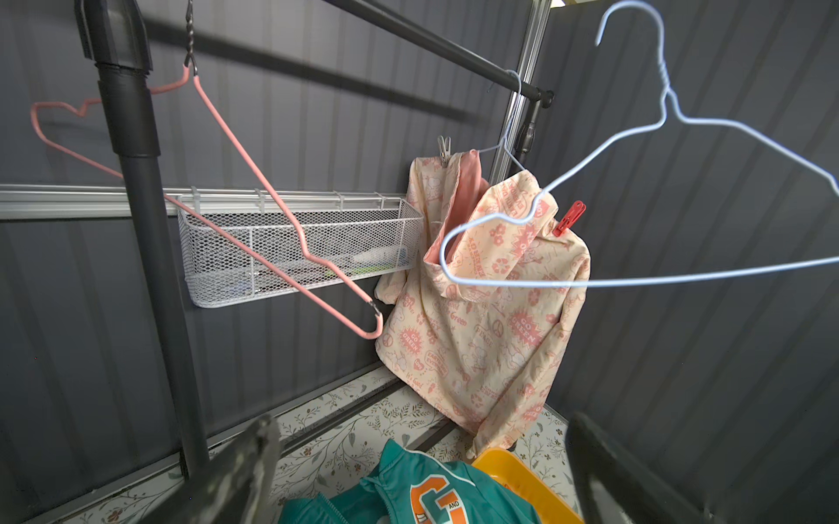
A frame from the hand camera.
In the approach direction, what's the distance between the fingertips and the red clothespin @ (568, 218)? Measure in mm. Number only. 359
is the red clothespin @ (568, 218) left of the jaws no
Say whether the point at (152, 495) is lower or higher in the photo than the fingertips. lower
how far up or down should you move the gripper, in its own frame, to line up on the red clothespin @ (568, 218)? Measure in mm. down 57
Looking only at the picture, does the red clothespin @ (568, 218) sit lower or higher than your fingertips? higher
